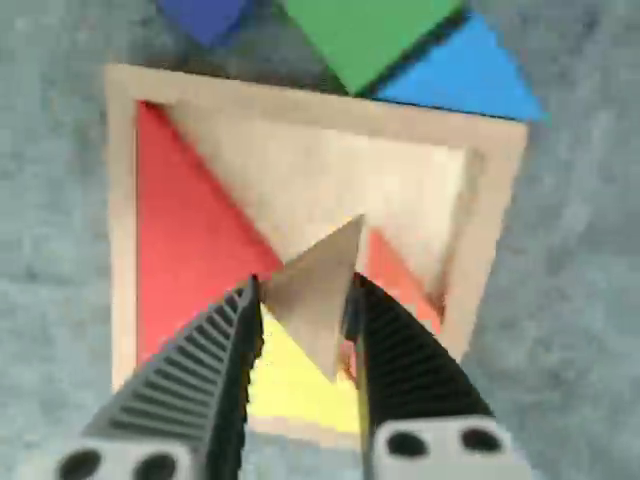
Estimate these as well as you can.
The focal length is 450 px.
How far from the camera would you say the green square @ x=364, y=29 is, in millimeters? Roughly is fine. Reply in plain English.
I'd say 119 millimeters.
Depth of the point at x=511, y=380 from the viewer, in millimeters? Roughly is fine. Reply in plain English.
I'd say 158 millimeters.
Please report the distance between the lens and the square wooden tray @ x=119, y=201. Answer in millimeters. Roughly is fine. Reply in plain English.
The depth is 146 millimeters.
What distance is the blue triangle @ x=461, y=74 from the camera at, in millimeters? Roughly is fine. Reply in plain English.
120 millimeters from the camera.
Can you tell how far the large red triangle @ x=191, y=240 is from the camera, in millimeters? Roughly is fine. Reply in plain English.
It's about 146 millimeters away.
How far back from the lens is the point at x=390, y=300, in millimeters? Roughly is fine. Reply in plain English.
Around 117 millimeters.
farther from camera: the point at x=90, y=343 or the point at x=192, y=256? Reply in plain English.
The point at x=90, y=343 is further.
